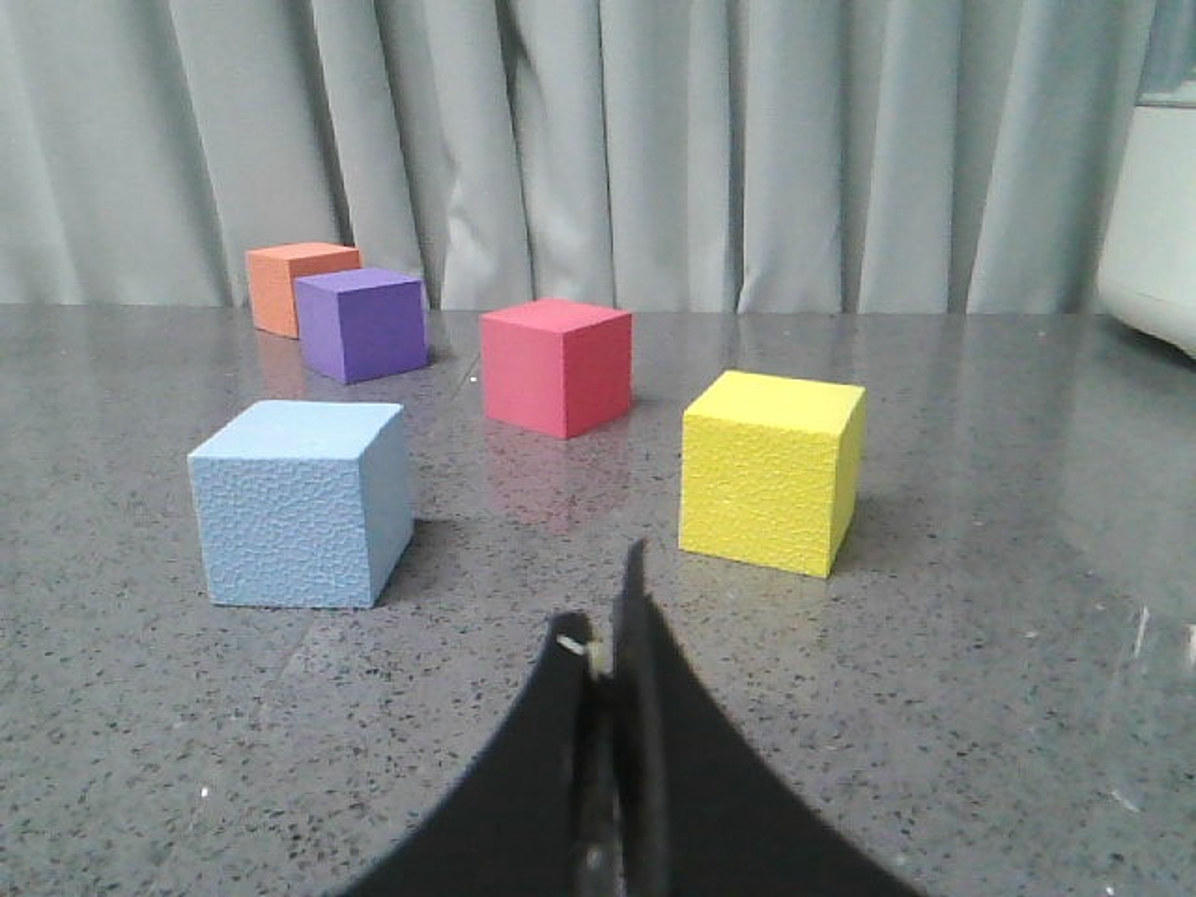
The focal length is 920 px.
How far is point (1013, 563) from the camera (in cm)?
36.3
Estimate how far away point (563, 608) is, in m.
0.33
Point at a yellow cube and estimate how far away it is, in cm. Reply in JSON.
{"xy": [770, 471], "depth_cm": 34.7}
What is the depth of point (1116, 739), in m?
0.27
